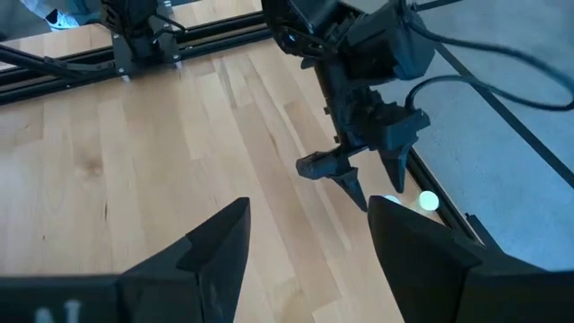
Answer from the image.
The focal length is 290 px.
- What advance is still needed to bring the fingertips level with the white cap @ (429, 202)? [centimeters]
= 25.6
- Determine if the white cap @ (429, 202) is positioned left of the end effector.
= No
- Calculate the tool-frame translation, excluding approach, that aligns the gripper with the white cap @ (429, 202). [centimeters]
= right 18.8, then down 14.1
